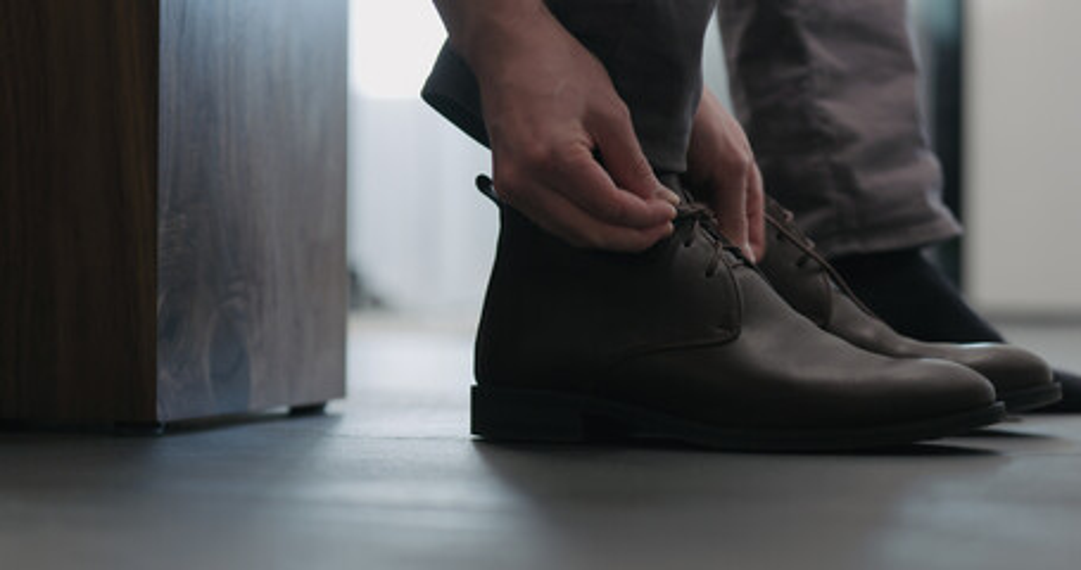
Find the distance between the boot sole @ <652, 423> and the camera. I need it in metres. 1.166
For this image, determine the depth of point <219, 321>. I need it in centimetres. 133.0
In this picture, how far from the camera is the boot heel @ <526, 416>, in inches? 47.1
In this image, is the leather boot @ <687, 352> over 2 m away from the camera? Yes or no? no
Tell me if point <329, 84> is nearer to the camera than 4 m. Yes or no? yes
